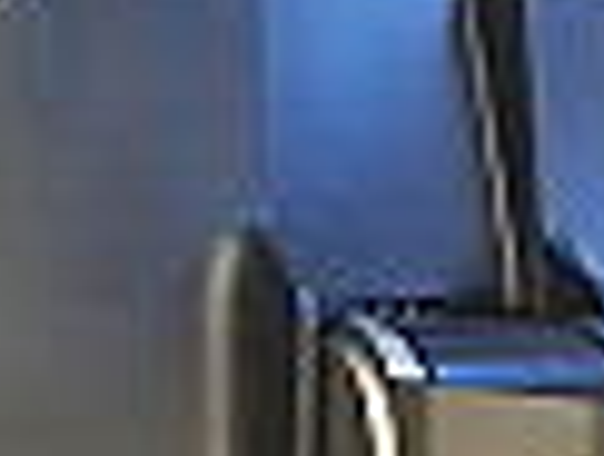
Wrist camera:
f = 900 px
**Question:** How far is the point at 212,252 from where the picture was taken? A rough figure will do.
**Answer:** Approximately 478 millimeters

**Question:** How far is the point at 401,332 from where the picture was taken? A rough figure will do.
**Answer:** Approximately 456 millimeters

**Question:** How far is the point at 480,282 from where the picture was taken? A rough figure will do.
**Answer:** Approximately 609 millimeters

